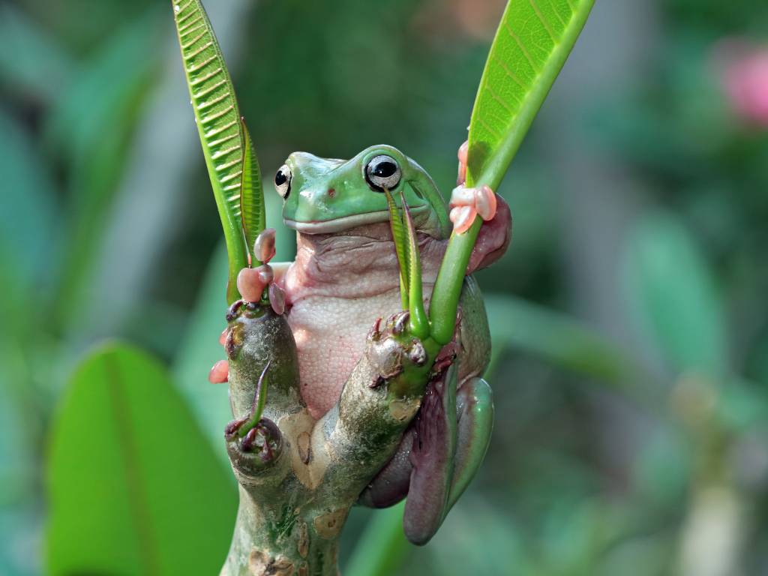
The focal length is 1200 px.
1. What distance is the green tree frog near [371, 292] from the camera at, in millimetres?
Maybe 231 mm.
